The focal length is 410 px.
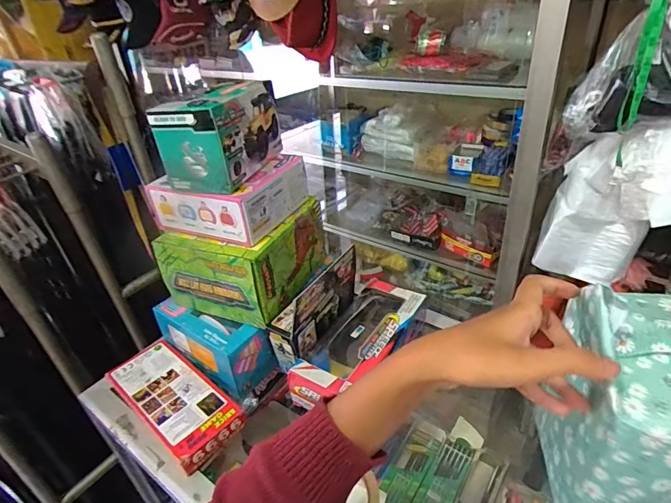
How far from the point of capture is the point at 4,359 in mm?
627

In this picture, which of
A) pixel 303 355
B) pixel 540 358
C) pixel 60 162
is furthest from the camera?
pixel 60 162

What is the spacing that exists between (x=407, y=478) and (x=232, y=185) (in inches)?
19.43

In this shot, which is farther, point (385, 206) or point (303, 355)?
point (385, 206)

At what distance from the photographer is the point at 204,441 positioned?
0.430 meters

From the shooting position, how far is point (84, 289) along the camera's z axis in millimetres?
635

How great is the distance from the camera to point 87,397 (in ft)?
1.690

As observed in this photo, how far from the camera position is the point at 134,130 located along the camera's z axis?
60.7cm

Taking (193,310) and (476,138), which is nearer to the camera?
(193,310)

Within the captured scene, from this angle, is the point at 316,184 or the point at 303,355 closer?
the point at 303,355

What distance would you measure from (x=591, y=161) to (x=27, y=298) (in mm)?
962

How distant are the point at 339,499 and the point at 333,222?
5.231 feet

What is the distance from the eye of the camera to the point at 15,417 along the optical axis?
2.330 feet

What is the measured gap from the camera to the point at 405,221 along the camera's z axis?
1.220m

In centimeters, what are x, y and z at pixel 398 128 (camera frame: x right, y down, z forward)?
(16.2, -31.8, 105.9)

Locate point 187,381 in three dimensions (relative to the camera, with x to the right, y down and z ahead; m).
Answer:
(-0.177, 0.156, 0.492)

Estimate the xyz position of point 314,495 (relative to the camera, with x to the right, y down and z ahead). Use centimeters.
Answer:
(-1.5, 17.5, 29.5)

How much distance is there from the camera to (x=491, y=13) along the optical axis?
96.0 cm

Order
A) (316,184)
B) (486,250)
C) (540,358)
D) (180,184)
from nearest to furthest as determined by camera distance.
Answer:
(540,358), (180,184), (486,250), (316,184)

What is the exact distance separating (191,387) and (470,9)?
133.0cm

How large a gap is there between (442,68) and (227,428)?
812 mm

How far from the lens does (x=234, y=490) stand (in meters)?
0.311

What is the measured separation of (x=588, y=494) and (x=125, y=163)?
0.701 m
